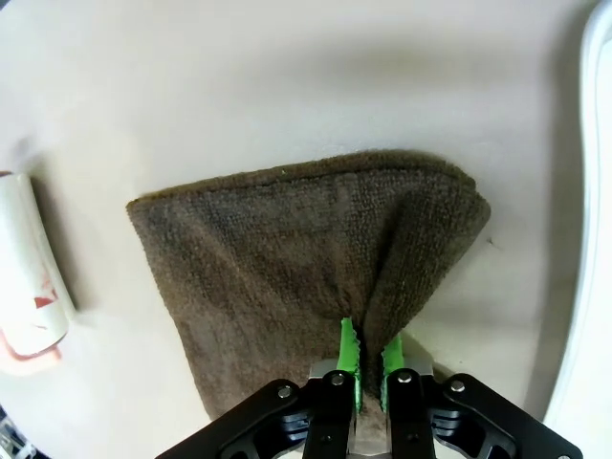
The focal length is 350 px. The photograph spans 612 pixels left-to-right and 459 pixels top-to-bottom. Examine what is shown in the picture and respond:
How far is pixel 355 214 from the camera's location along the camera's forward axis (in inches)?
5.11

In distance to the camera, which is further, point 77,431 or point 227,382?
point 77,431

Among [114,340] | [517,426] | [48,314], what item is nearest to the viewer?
[517,426]

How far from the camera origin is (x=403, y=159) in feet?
0.401

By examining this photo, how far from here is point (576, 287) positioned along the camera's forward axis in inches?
4.76

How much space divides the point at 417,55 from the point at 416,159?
3.9cm

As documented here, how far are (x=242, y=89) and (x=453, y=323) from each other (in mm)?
134

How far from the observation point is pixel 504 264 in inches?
5.02

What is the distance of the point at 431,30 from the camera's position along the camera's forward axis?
0.345ft

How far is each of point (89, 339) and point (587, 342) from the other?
1.021 feet

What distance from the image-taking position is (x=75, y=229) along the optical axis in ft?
0.590

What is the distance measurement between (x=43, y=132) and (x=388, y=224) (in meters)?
0.200

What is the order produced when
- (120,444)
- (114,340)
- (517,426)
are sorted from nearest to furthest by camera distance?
(517,426)
(114,340)
(120,444)

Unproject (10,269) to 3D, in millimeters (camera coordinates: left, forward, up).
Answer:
(175, 159, -18)

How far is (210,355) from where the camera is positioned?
173 millimetres

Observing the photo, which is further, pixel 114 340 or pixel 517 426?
pixel 114 340

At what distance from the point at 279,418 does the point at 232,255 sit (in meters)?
0.078

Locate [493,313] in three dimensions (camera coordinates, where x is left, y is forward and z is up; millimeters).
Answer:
(-85, 136, -32)

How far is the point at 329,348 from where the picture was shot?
0.494 ft

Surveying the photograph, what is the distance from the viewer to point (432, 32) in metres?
0.105

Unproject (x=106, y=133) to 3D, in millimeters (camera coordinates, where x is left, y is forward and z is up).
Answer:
(98, 152, 54)

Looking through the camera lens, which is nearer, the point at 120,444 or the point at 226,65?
the point at 226,65
